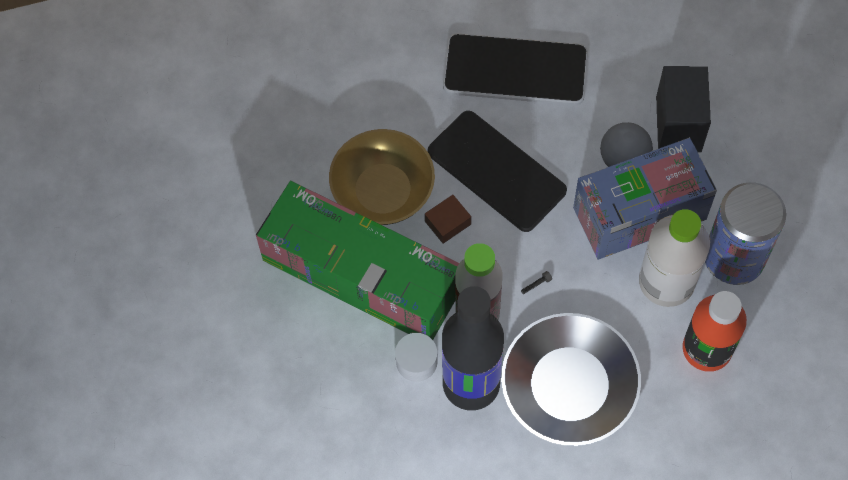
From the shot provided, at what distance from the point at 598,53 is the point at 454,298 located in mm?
347

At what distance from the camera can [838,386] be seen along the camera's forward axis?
1.639 meters

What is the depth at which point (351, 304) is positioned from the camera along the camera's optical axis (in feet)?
5.512

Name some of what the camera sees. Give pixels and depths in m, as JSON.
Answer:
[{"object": "bottle", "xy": [472, 352], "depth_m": 1.493}]

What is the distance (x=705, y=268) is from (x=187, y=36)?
2.113 feet

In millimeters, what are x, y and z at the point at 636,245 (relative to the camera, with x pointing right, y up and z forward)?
(229, -6, 1705)

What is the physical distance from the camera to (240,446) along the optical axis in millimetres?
1623

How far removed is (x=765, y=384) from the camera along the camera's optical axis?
1.641 m

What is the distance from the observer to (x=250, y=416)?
1636mm

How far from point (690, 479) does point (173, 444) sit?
20.80 inches

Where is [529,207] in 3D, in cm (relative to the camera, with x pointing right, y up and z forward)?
(11.4, 3.5, 171.8)

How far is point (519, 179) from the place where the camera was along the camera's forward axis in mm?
1731

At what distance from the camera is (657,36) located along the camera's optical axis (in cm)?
181.1

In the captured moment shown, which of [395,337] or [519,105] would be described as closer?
[395,337]

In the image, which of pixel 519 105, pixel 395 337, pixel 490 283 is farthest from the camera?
pixel 519 105

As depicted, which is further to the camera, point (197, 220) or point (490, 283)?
point (197, 220)

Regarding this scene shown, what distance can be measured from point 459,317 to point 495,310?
0.582ft

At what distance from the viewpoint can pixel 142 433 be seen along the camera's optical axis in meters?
1.631
